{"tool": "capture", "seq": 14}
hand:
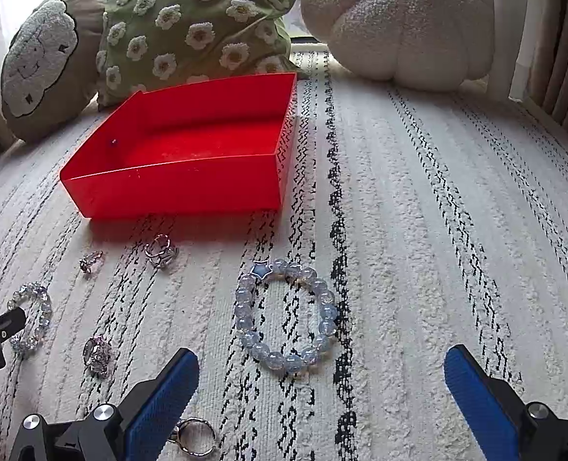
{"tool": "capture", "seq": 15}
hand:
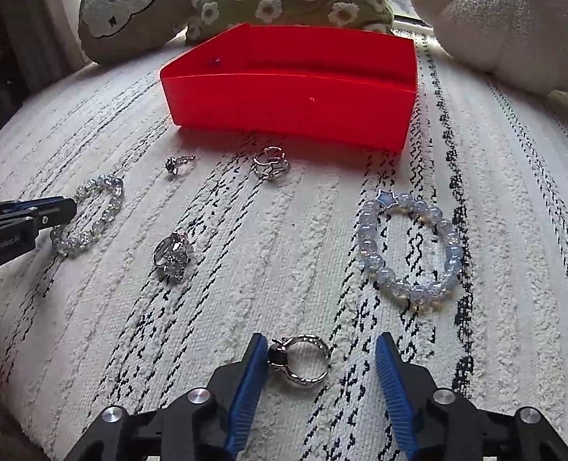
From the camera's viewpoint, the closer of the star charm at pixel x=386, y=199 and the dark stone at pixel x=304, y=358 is the dark stone.
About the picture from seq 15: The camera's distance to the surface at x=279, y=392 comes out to 115 mm.
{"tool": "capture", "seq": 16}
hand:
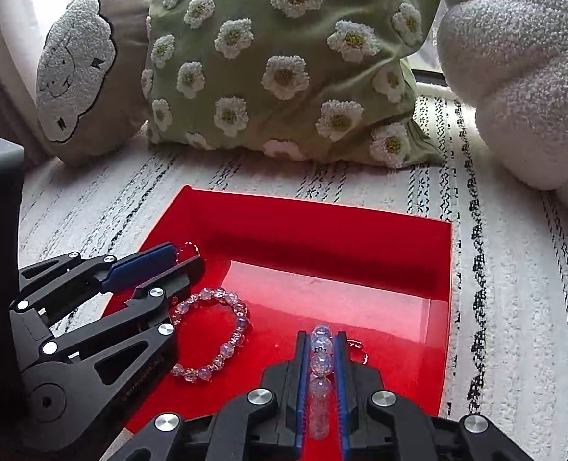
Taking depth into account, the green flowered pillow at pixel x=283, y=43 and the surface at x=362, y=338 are 265 mm apart.
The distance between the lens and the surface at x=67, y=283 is 133 mm.
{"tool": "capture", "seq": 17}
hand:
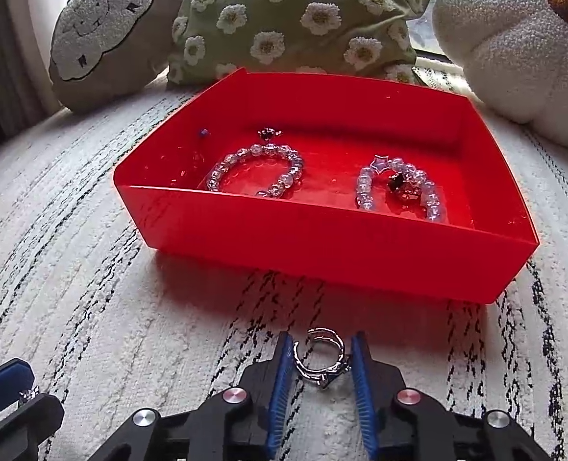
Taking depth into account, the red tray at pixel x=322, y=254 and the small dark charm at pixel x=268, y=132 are 150 mm apart.
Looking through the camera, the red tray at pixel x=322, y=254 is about 132 mm away.
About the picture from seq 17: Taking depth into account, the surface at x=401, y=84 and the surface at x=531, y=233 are 175 mm apart.
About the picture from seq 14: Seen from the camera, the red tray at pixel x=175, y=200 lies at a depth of 229 mm.
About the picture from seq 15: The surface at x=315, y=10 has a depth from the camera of 364 mm.
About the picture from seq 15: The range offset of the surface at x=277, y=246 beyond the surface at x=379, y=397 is 56 mm.
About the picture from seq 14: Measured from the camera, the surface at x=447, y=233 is 206 mm away.
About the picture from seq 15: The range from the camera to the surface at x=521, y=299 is 128 mm.
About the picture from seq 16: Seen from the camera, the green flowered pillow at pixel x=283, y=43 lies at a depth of 249 mm.
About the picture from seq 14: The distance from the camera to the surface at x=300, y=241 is 213 mm.
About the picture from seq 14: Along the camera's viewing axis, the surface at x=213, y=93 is 332 mm out.
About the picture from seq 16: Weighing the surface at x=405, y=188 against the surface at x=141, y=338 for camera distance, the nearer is the surface at x=141, y=338.
